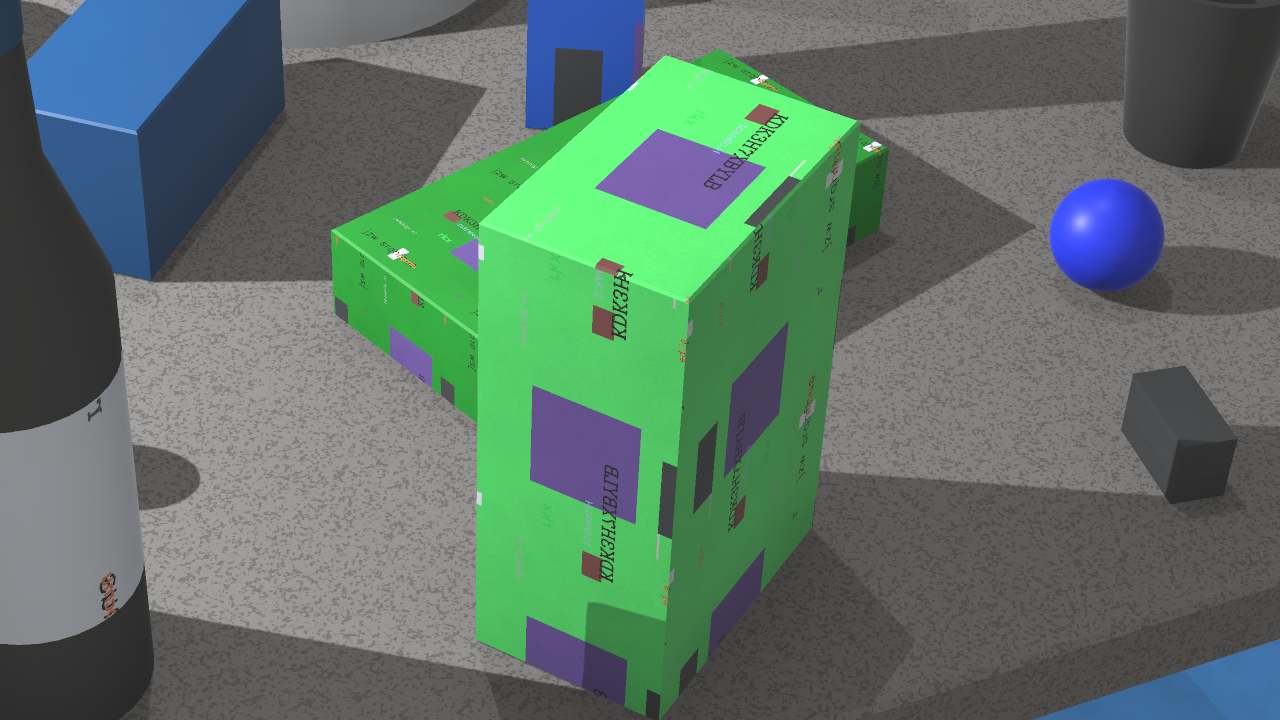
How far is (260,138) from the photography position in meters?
0.949

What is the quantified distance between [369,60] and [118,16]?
127 millimetres

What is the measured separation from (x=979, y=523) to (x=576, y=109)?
25.1 centimetres

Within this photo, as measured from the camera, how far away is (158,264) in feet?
2.893

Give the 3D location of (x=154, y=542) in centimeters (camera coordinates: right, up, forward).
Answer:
(-14.9, -5.6, 77.7)

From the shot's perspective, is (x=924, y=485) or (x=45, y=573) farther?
(x=924, y=485)

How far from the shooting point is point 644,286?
0.638m

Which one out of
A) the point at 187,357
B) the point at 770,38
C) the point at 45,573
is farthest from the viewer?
the point at 770,38

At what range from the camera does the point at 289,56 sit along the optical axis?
99.7 centimetres

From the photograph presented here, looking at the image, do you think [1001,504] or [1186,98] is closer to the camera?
[1001,504]

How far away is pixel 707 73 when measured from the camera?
2.348 feet

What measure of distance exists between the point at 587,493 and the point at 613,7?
0.953 ft

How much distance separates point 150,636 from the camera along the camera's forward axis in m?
0.728

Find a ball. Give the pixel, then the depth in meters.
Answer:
[1107, 235], 0.873 meters

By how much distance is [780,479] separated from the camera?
2.459 ft

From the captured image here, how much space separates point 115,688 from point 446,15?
39.4cm

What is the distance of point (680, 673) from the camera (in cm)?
73.0

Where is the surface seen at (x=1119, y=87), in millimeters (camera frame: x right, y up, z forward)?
(190, 108, 1007)
